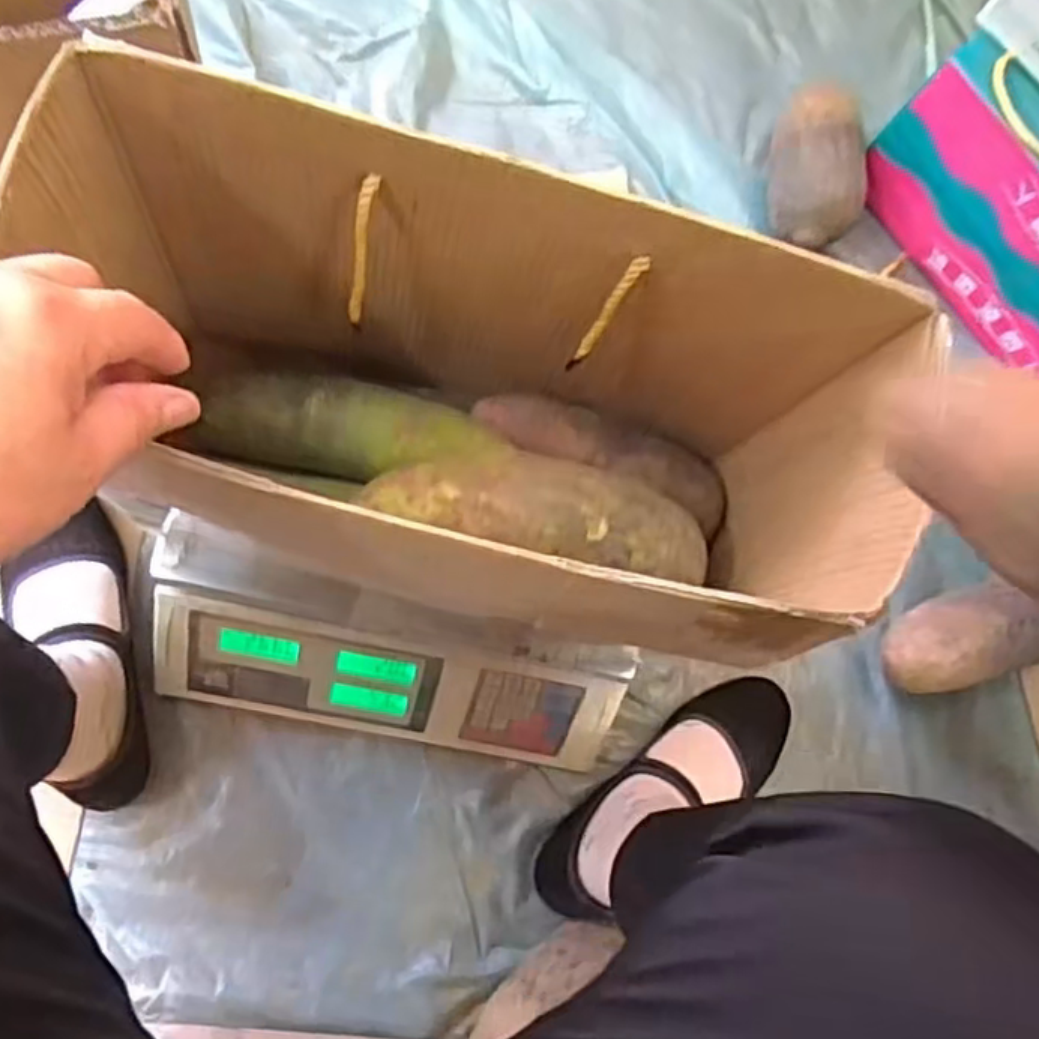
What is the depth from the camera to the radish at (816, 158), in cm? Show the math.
Edges: (817, 85), (817, 251)
True size across the view ≈ 13.4 cm
Size in pixels = 251 − 85 = 166 px
Focal length ≈ 900 px
Distance = focal length × true size / size in pixels = 900 × 13.4 / 166 = 72.7 cm
